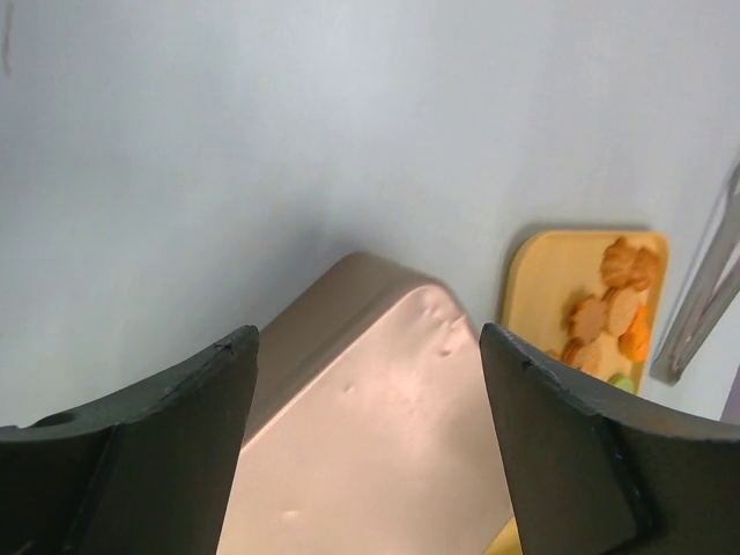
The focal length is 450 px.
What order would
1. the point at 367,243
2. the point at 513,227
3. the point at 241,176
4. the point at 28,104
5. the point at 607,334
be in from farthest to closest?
the point at 607,334
the point at 513,227
the point at 367,243
the point at 241,176
the point at 28,104

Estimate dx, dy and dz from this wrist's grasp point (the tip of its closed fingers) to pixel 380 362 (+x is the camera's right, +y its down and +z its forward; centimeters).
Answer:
(0.5, 1.9, 5.5)

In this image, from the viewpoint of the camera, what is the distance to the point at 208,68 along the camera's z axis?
0.637ft

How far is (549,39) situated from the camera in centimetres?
29.7

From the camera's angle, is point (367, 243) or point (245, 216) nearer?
point (245, 216)

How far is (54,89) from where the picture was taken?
0.168 m

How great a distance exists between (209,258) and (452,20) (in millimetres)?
188

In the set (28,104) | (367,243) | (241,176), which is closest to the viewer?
(28,104)

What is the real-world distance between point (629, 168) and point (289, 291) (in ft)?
1.034

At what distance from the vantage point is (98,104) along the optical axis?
0.578ft

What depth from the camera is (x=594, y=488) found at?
0.243ft

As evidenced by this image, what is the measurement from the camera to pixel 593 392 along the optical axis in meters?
0.088

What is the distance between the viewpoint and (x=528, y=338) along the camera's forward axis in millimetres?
358

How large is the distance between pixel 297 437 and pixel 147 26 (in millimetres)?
178

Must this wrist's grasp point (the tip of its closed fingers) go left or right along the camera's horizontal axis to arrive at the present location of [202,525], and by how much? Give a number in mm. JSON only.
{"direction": "left", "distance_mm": 36}

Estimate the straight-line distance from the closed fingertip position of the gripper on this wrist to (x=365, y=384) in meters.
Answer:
0.061

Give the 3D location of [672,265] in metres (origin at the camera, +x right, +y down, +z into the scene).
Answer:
(0.309, -0.016, 0.463)

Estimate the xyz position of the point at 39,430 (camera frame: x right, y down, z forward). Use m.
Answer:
(-0.048, 0.022, 0.065)

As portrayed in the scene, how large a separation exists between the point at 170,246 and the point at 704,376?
664 millimetres

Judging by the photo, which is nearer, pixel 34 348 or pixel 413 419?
pixel 34 348

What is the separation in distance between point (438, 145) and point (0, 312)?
228 mm

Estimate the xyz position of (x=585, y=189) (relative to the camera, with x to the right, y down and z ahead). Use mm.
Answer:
(168, -73, 356)

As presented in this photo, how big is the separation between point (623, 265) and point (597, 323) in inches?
2.19

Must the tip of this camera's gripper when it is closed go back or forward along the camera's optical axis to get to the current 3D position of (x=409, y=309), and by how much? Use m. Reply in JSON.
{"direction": "forward", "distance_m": 0.056}

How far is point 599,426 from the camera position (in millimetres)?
73

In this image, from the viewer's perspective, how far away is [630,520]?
2.63 inches
